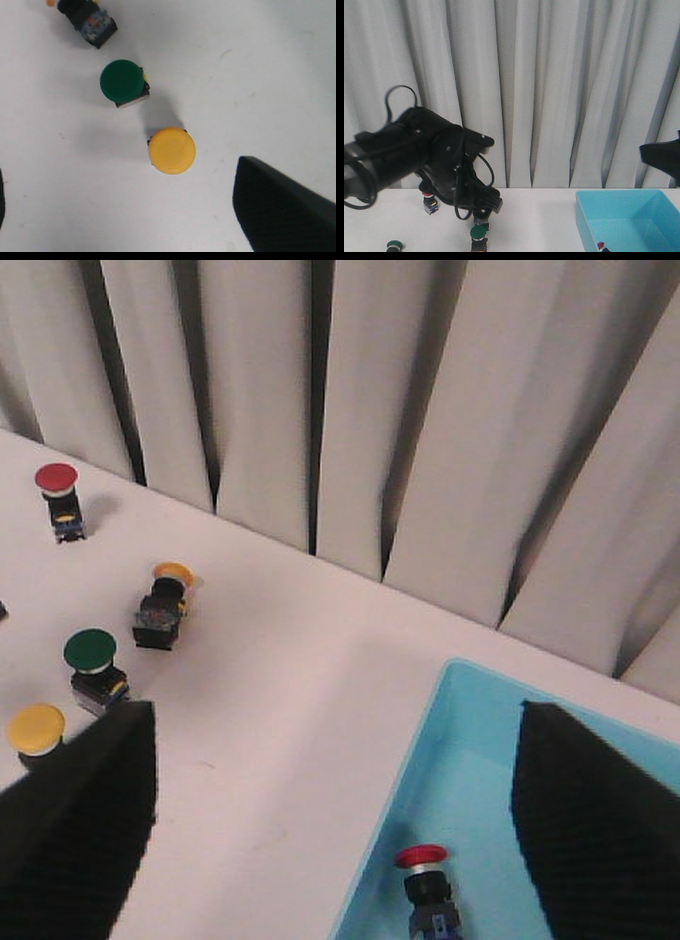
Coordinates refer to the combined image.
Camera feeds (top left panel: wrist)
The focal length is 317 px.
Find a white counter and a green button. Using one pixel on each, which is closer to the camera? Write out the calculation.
White counter: pixel (258, 56), depth ≈ 33.8 cm
Green button: pixel (123, 82), depth ≈ 28.0 cm
Depths: 28.0 < 33.8
Closer: green button
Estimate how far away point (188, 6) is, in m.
0.356
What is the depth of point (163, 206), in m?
0.333
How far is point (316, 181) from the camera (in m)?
0.316
